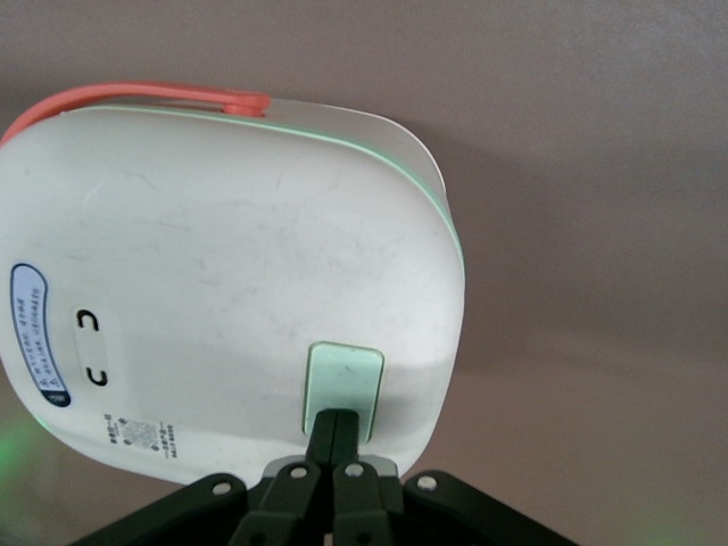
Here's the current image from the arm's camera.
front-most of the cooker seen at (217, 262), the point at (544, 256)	cooker seen at (217, 262)
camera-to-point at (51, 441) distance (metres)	0.471
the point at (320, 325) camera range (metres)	0.144
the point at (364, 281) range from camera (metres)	0.137
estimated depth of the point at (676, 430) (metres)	0.358
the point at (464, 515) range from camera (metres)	0.090
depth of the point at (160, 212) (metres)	0.135
